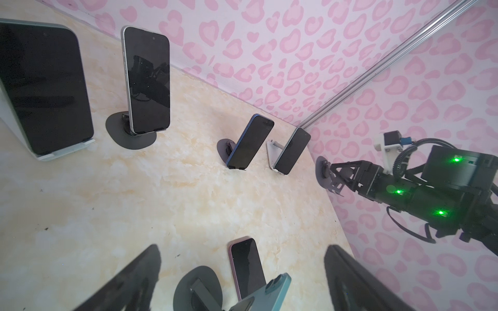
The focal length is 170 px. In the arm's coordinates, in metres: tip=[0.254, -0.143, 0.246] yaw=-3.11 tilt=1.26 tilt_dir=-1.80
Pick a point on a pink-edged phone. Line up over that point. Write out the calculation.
Pink-edged phone: at (247, 266)
Going straight down, the gripper lands at: (130, 292)
Gap right in the image ~ 0.194 m
Gap up in the image ~ 0.045 m
Image right, in the arm's axes = (cos(yaw), sin(yaw)) = (cos(-3.11), sin(-3.11)) = (-1.000, -0.032)
Image up, in the arm's axes = (-sin(yaw), cos(yaw)) = (0.032, -1.000)
Move = gap right * image right + gap up * image up = 0.194 * (-1.000, -0.032) + 0.045 * (0.032, -1.000) = (-0.193, -0.051) m
New position = tip + move = (0.254, -0.143) + (-0.193, -0.051) = (0.061, -0.194) m
Distance to move = sqrt((-0.193)**2 + (-0.051)**2) = 0.200 m
Lined up already (within 0.02 m)? 0.200 >= 0.02, so no
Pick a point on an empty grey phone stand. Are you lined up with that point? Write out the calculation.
Empty grey phone stand: at (321, 172)
Going straight down, the gripper lands at: (130, 292)
Gap right in the image ~ 0.354 m
Gap up in the image ~ 0.251 m
Image right, in the arm's axes = (cos(yaw), sin(yaw)) = (cos(-3.11), sin(-3.11)) = (-1.000, -0.032)
Image up, in the arm's axes = (-sin(yaw), cos(yaw)) = (0.032, -1.000)
Move = gap right * image right + gap up * image up = 0.354 * (-1.000, -0.032) + 0.251 * (0.032, -1.000) = (-0.346, -0.262) m
New position = tip + move = (0.254, -0.143) + (-0.346, -0.262) = (-0.092, -0.405) m
Distance to move = sqrt((-0.346)**2 + (-0.262)**2) = 0.434 m
Lined up (within 0.02 m)? 0.434 >= 0.02, so no
